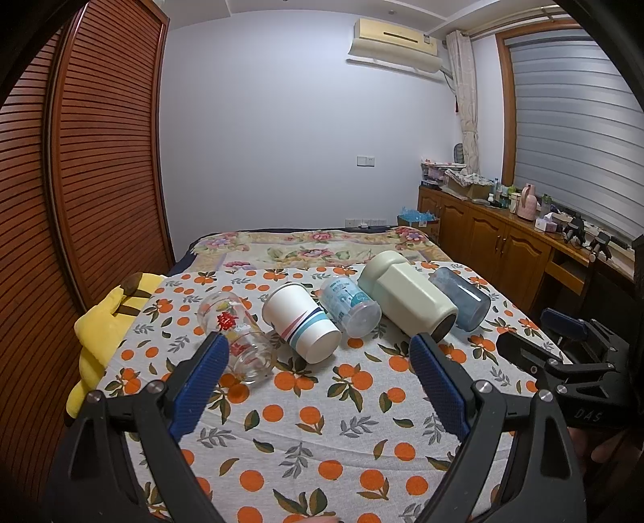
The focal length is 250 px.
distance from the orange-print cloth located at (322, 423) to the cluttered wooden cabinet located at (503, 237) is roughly 64.3 in
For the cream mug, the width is 3.0 in.
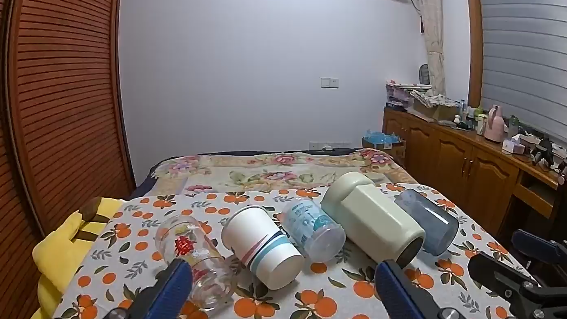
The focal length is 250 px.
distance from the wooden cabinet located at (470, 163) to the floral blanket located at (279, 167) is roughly 47.9 in
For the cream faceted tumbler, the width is 2.9 in.
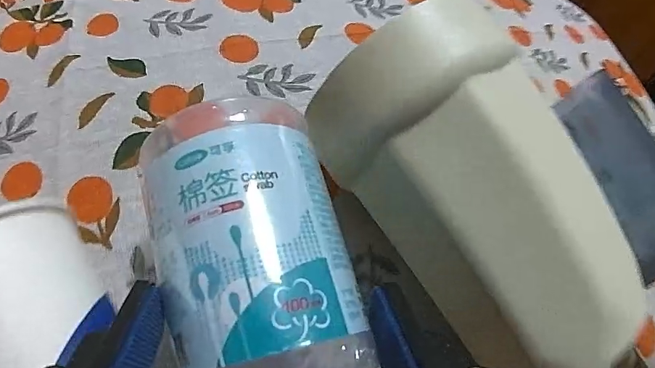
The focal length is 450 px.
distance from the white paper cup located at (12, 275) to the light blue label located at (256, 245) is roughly 2.5 in
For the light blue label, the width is 2.0 in.
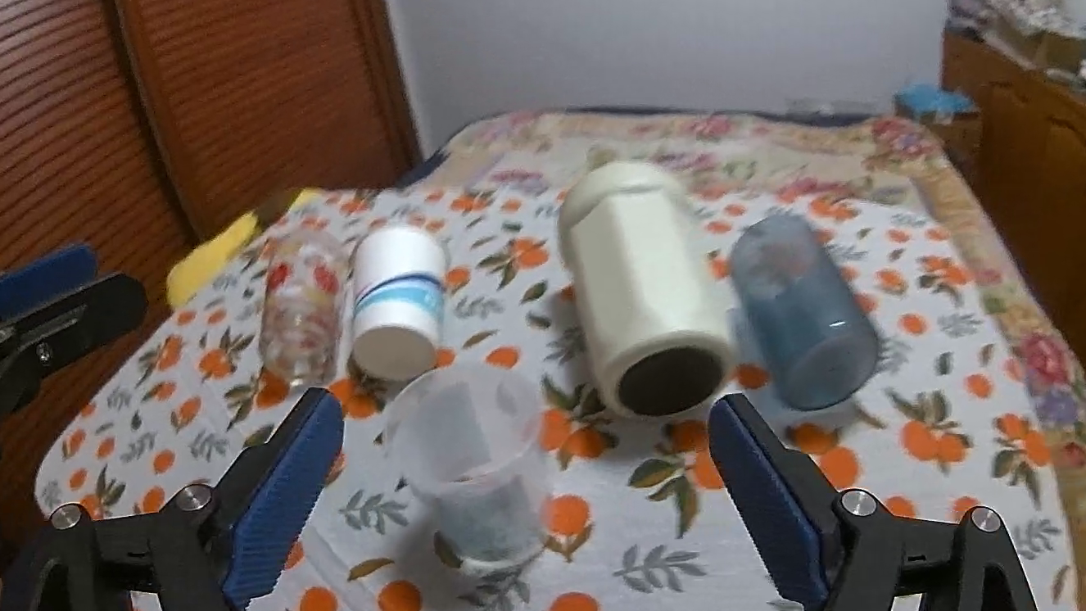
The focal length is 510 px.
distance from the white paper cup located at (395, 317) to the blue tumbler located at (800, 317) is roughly 8.5 in
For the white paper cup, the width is 2.4 in.
